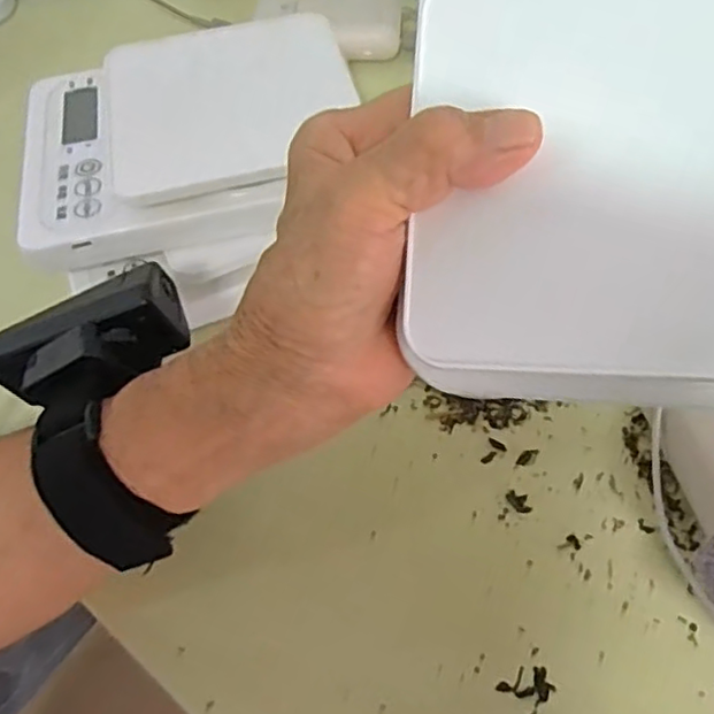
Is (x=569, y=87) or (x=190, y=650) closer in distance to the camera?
(x=569, y=87)

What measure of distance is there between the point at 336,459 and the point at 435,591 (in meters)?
0.071

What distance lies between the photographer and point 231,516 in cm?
31.6

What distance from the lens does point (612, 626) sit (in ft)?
0.915

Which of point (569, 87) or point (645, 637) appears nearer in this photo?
point (569, 87)

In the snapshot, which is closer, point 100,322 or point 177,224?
point 100,322

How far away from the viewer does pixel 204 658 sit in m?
0.286

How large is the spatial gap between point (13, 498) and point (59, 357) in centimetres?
5.0

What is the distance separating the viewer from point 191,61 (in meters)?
0.378

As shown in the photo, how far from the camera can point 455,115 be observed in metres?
0.195

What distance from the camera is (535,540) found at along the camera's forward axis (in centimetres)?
29.9

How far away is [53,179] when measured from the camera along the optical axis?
363 millimetres

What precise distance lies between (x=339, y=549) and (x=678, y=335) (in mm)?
172

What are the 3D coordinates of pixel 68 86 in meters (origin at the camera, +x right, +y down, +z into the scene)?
(-0.161, -0.152, 0.404)

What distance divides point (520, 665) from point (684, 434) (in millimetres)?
113

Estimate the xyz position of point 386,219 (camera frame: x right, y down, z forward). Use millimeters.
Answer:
(9, -39, 202)

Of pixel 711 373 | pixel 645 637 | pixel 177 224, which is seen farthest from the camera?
pixel 177 224

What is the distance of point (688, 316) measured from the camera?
0.621 feet

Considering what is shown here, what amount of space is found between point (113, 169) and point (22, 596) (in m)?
0.189

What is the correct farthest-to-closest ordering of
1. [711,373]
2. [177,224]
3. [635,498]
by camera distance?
[177,224], [635,498], [711,373]

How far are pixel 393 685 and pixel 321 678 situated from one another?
0.027 meters

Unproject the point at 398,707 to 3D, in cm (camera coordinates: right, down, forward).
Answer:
(1.6, 12.6, 27.1)

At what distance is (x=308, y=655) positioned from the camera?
0.286 m
